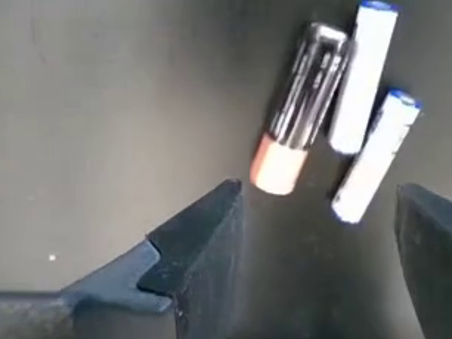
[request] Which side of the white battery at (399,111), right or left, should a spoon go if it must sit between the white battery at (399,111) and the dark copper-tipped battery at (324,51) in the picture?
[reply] Left.
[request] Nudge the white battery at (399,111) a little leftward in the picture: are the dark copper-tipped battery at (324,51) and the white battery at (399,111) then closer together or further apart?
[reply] Closer together.
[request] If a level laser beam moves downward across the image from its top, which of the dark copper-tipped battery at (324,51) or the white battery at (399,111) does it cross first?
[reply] The dark copper-tipped battery.
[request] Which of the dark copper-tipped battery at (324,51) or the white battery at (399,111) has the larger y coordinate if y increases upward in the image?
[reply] The dark copper-tipped battery.
